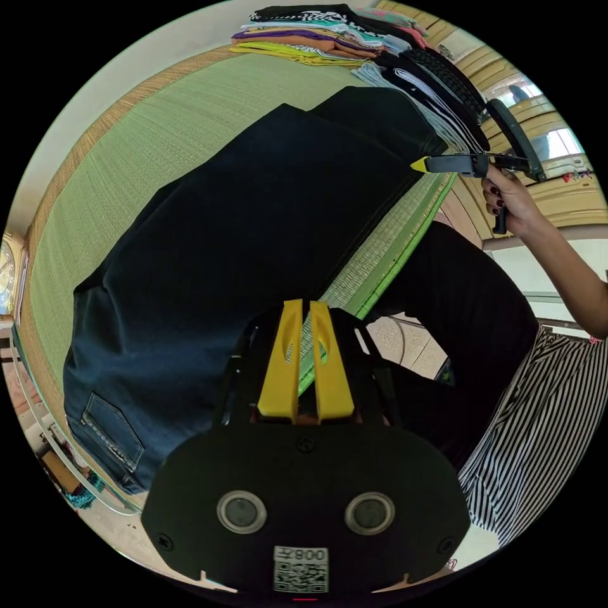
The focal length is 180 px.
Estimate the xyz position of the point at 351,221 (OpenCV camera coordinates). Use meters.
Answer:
(0.076, -0.148, 0.272)

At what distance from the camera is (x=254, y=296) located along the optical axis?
0.838ft

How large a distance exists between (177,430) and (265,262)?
1.128 feet

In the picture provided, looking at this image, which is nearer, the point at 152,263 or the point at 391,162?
the point at 152,263

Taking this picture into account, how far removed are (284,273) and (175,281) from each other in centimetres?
17.5

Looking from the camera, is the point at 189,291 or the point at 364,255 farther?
the point at 364,255

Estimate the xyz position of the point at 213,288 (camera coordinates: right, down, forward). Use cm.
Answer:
(-14.1, -3.2, 24.4)

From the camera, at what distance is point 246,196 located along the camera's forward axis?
0.243 m

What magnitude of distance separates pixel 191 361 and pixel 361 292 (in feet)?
0.989

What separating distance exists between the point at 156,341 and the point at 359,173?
0.464 metres

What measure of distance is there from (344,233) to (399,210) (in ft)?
0.497

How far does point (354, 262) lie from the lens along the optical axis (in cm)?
28.9

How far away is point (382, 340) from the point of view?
1165 mm

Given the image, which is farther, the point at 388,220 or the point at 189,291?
the point at 388,220

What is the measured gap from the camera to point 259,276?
0.838ft

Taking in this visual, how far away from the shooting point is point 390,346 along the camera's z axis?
1.182 meters

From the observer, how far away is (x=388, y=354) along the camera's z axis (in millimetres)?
1186

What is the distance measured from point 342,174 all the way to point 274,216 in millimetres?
153

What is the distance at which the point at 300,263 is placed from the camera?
0.265 m

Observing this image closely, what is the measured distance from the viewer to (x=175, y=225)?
22.2 cm

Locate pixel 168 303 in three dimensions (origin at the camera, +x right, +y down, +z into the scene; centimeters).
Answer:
(-21.9, -1.0, 23.1)
